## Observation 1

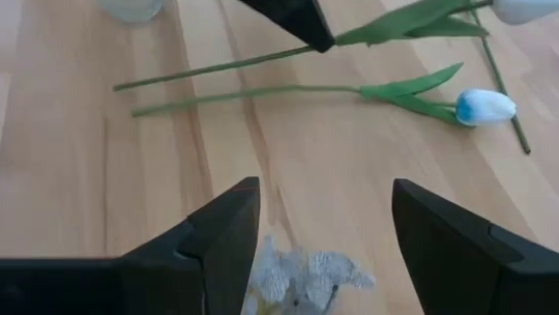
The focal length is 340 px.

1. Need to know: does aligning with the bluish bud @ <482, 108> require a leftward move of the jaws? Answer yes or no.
No.
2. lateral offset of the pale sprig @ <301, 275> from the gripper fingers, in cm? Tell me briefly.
I'd say 0.8 centimeters left.
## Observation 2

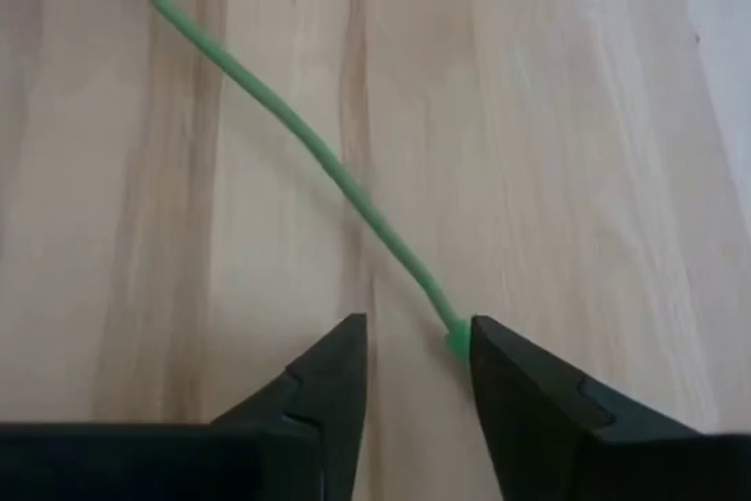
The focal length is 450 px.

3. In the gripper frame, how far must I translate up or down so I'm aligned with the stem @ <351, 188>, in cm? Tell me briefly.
A correction of 2.5 centimeters up.
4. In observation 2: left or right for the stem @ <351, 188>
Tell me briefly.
Pretty sure it's left.
